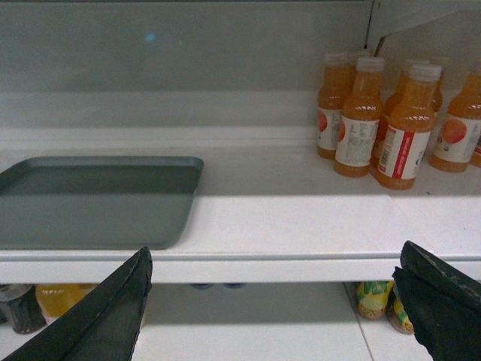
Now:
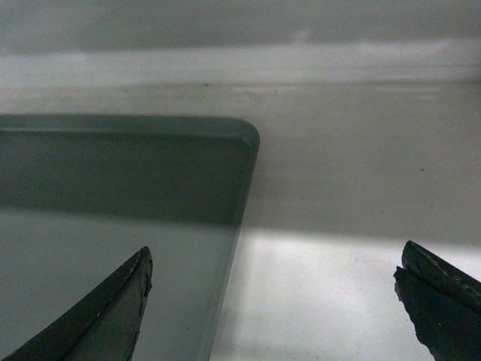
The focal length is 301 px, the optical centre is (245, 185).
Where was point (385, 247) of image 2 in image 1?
[260, 198]
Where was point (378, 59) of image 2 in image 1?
[261, 134]
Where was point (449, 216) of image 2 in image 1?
[287, 189]
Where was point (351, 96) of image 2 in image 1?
[250, 151]
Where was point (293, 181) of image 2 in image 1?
[220, 181]
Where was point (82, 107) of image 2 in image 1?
[90, 155]
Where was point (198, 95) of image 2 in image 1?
[166, 150]
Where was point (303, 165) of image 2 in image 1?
[225, 176]
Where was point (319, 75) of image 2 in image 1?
[233, 141]
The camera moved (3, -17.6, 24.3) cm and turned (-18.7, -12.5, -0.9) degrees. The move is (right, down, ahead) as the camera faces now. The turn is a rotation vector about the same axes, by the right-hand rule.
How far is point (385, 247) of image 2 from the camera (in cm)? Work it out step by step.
Same point in image 1: (260, 198)
Lens distortion: small
Corrected for the turn = (260, 198) rotated by (18.7, 12.5, 0.9) degrees = (331, 96)
Disparity in y = 96 - 247 = -151 px
Pixels from centre = 96 - 185 = -89 px
Depth = (focal length * move down - pixels from centre * move ahead) / disparity = (301 * (-17.6) - (-89) * 24.3) / (-151) = (-5297.6 - (-2162.7)) / (-151) = -3134.9 / (-151) = 20.8 cm
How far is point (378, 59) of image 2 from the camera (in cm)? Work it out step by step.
Same point in image 1: (261, 134)
Lens distortion: small
Corrected for the turn = (261, 134) rotated by (18.7, 12.5, 0.9) degrees = (337, 19)
Disparity in x = 337 - 378 = -41 px
Pixels from centre = 337 - 245 = 92 px
Depth = (focal length * move right - pixels from centre * move ahead) / disparity = (301 * 3 - 92 * 24.3) / (-41) = (903 - 2235.6) / (-41) = -1332.6 / (-41) = 32.5 cm
